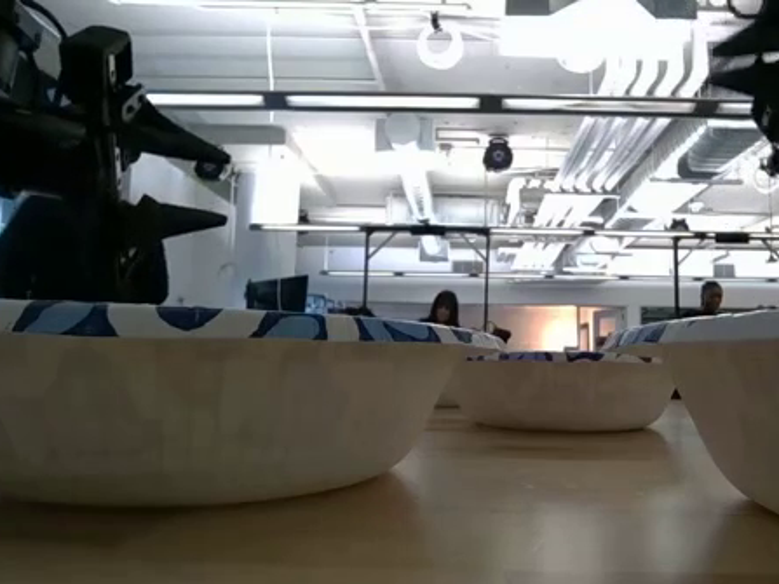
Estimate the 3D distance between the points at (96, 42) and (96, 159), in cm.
8.0
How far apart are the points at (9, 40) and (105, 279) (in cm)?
17.7
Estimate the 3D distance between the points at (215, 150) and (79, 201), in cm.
10.0
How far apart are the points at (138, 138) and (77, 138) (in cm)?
4.6
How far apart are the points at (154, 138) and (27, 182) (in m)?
0.095
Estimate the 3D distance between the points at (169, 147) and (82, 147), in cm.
5.9
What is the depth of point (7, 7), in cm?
39.8
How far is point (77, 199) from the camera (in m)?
0.406
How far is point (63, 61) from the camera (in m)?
0.355
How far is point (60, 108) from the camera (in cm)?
41.4
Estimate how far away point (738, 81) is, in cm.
54.4
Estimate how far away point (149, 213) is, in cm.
44.4
